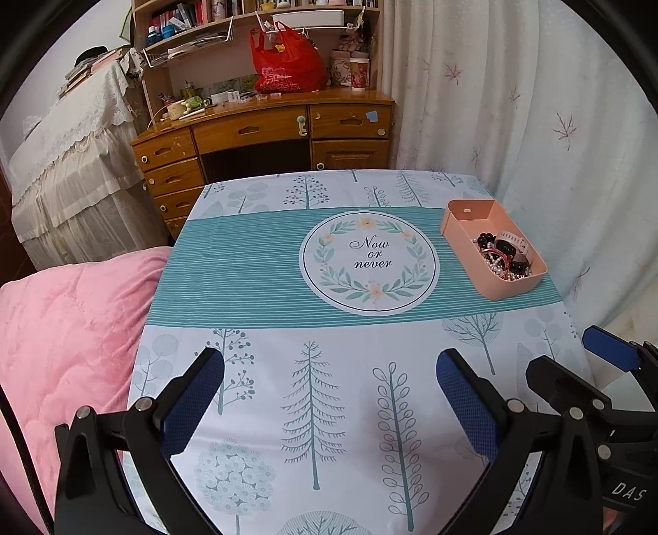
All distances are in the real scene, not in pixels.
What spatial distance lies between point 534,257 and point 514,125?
1.149ft

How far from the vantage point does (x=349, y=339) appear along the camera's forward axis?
11.10 inches

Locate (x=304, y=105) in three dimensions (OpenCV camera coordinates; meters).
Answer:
(-0.088, -0.673, 0.815)

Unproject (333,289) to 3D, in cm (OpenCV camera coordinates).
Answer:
(0.7, 1.3, 32.7)

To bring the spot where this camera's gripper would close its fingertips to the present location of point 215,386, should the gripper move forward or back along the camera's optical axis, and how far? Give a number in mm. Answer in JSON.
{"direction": "back", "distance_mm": 35}

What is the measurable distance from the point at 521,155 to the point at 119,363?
93.2cm

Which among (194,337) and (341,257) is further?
(341,257)

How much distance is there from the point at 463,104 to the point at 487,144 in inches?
6.42

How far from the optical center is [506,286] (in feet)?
0.912

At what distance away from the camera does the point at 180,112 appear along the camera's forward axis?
82.6 centimetres

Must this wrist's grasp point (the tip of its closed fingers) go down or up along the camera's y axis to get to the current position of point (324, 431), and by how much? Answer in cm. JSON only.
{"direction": "down", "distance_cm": 11.6}

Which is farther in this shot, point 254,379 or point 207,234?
point 207,234

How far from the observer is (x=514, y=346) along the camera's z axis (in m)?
0.258

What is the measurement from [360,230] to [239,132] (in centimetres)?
81.8

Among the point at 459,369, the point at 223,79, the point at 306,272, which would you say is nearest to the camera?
the point at 459,369

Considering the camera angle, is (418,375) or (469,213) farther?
(469,213)

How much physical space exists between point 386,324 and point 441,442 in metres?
0.153

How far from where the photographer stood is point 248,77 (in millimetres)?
1051

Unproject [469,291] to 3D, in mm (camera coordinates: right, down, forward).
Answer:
(199, 18, 316)

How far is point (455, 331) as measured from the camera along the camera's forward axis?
281 mm

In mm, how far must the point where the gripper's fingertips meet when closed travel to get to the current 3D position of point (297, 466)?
163

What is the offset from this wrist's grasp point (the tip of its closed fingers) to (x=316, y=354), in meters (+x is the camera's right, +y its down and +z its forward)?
(-0.013, 0.049, 0.141)

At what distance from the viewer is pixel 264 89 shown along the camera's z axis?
0.903m

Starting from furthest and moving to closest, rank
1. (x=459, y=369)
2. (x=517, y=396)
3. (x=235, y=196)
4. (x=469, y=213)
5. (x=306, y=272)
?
(x=235, y=196) → (x=469, y=213) → (x=306, y=272) → (x=517, y=396) → (x=459, y=369)

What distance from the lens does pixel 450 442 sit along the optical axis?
0.199m

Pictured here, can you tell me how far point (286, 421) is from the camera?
0.738 ft

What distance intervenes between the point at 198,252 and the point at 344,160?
84.2cm
